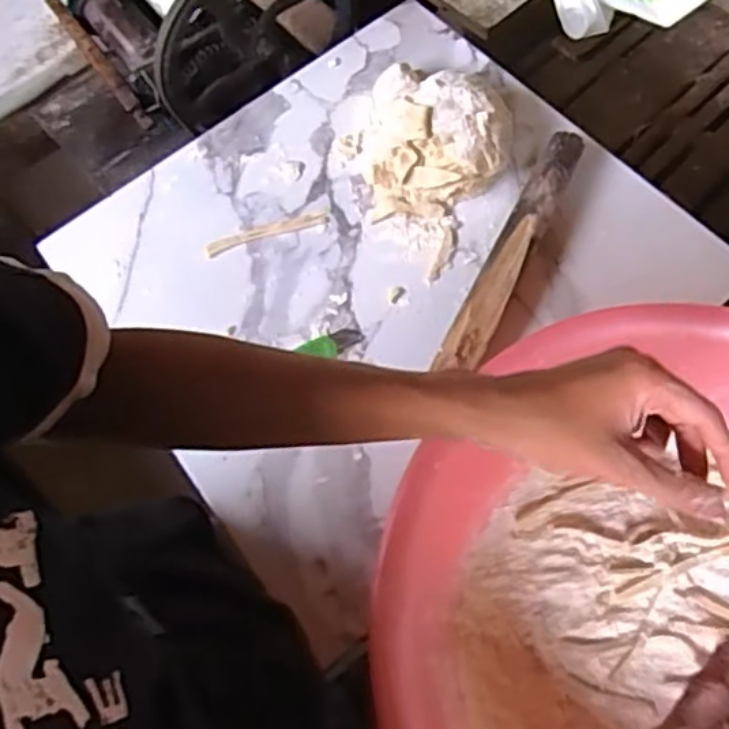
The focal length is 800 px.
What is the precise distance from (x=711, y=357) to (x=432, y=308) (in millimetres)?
240

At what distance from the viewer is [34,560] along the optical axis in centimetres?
36.9

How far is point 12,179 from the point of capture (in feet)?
4.403

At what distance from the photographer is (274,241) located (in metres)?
0.766

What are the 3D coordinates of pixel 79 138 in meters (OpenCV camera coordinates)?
(-0.399, -0.323, 1.115)

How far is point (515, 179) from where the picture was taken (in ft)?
2.481

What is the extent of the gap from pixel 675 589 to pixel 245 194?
0.513 meters

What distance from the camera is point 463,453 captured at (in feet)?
1.976

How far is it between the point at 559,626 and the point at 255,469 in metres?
0.264

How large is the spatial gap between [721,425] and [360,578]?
32.7 cm

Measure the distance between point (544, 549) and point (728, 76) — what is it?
936 millimetres

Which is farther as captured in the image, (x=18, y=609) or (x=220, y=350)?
(x=220, y=350)

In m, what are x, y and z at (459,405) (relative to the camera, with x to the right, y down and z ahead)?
(0.051, 0.018, 0.425)

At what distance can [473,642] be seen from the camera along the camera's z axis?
2.004 feet

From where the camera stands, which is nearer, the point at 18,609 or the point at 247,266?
the point at 18,609

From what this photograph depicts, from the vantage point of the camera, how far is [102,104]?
3.721 feet

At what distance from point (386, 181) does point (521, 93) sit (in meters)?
0.183

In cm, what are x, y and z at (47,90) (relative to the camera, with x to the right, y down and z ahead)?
(-47.6, -41.6, 118.3)

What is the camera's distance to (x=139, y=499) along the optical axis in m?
0.700

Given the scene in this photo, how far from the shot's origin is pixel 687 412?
0.426 meters

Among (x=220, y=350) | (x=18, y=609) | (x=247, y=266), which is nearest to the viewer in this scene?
(x=18, y=609)

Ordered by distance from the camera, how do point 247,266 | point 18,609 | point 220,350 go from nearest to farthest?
point 18,609, point 220,350, point 247,266
